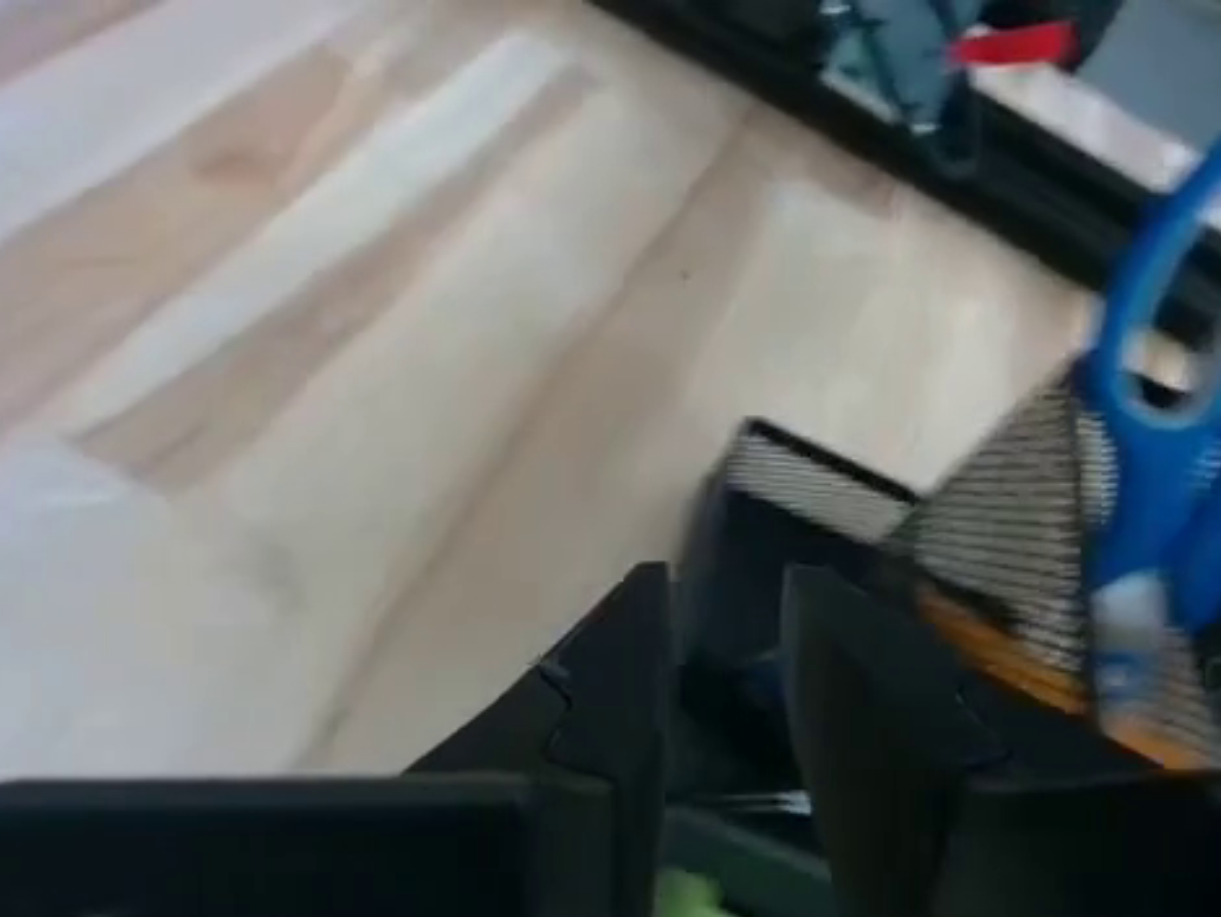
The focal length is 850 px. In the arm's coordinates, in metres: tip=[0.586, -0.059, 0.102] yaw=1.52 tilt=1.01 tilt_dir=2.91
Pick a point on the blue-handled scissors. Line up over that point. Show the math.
Blue-handled scissors: at (1188, 533)
Going straight down, the gripper lands at: (573, 802)
Offset right in the picture ≈ 0.105 m
Offset up in the picture ≈ 0.039 m
Picture right, in the arm's axes = (cos(yaw), sin(yaw)) = (cos(1.52), sin(1.52)) = (0.051, 0.999)
Picture up, in the arm's axes = (-sin(yaw), cos(yaw)) = (-0.999, 0.051)
Move = offset right × picture right + offset up × picture up = 0.105 × (0.051, 0.999) + 0.039 × (-0.999, 0.051) = (-0.034, 0.107) m
Goal = tip + move = (0.586, -0.059) + (-0.034, 0.107) = (0.552, 0.048) m
Distance to move = √((-0.034)² + 0.107²) = 0.112 m
Lined up before moving (within 0.02 m)? 0.112 ≥ 0.02, so no
